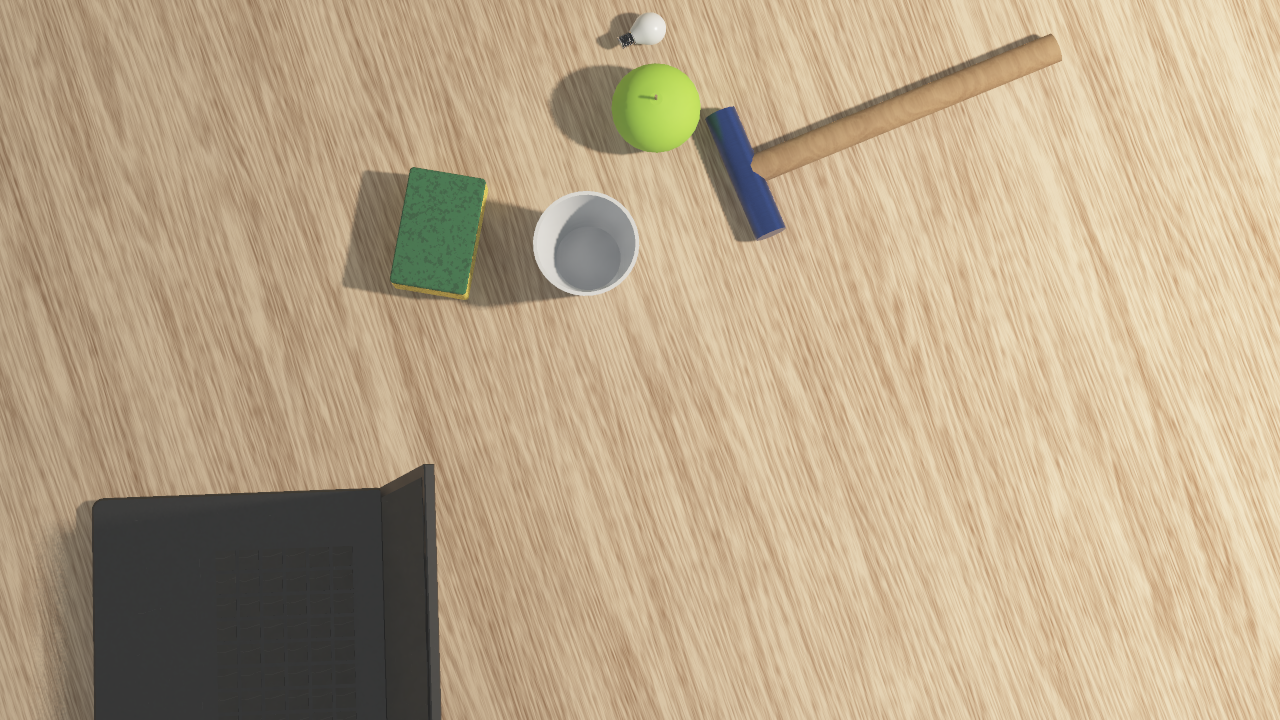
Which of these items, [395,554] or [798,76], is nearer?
[395,554]

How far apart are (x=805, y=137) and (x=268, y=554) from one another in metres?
0.556

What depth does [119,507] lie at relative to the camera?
2.032 m

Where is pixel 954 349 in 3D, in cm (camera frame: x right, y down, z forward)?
(25.9, -0.9, 205.7)

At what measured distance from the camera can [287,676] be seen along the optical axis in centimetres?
201.5

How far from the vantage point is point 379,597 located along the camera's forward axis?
2.022m

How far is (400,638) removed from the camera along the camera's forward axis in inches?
76.09

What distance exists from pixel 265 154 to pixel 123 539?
33.9 centimetres

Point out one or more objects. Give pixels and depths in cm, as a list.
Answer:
- hammer (857, 127): 205.4 cm
- sponge (439, 233): 203.4 cm

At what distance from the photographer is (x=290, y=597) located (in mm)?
2022

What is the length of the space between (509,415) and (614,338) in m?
0.107

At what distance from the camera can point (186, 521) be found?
2.031 m

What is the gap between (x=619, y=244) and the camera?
205.8 cm

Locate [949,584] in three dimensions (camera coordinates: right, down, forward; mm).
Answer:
(252, 183, 2034)

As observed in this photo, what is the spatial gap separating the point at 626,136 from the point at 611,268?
0.111 m

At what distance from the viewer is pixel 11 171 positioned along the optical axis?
2.079m
